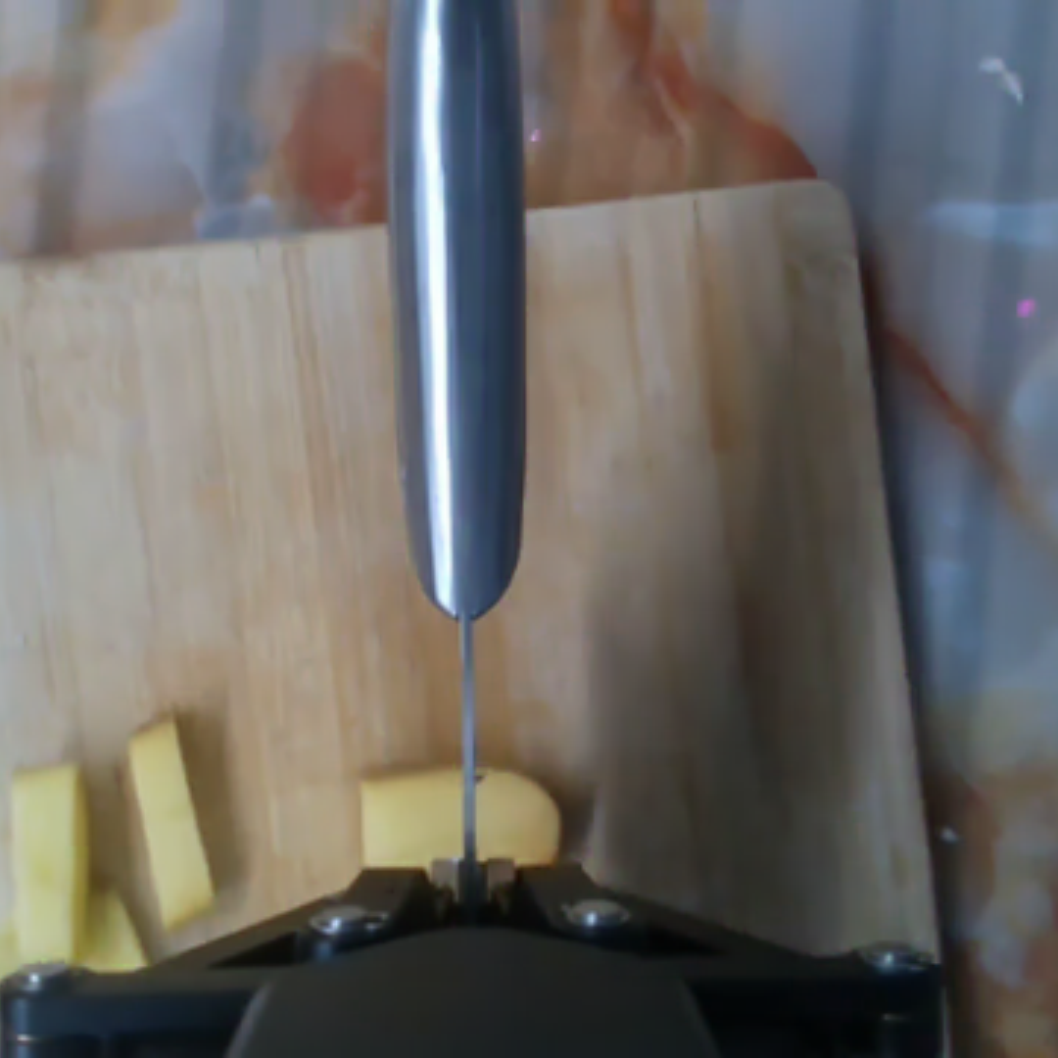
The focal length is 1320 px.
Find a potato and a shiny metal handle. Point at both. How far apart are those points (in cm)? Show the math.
Potato: pixel (157, 774), depth ≈ 30.6 cm
Shiny metal handle: pixel (459, 207), depth ≈ 15.1 cm
Offset in the image plane ≈ 12.0 cm
Depth offset = 30.6 - 15.1 = 15.5 cm
Straight-line distance = √(offset in the image plane² + depth offset²) = √(12.0² + 15.5²) = 19.6 cm
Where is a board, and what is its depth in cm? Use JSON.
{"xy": [139, 398], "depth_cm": 31.1}
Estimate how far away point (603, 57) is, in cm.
33.7
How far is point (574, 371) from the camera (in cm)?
31.8
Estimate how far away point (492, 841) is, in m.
0.300
